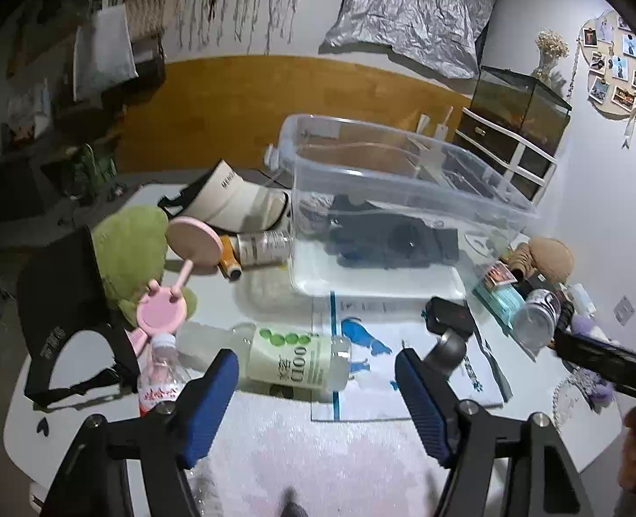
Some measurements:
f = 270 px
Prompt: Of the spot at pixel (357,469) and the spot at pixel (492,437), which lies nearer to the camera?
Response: The spot at pixel (492,437).

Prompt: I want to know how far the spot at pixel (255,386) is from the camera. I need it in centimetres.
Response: 27.9 cm.

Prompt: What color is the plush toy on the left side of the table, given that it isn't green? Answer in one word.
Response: Green

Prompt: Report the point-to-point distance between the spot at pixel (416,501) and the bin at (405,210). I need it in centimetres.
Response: 33.0 cm.

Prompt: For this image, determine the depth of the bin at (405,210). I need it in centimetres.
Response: 28.9 cm.

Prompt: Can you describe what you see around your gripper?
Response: A cluttered white table holds a large clear plastic container, several bottles, a visor, a plush toy and a black bag, along with a printed sheet of paper. Behind it are a curved wooden panel and a small drawer unit with a glass tank on top. Your black and blue gripper fingers reach in from the bottom of the view.

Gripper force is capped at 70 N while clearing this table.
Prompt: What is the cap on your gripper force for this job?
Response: My gripper force is capped at 70 N.

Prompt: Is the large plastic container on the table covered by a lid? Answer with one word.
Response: No

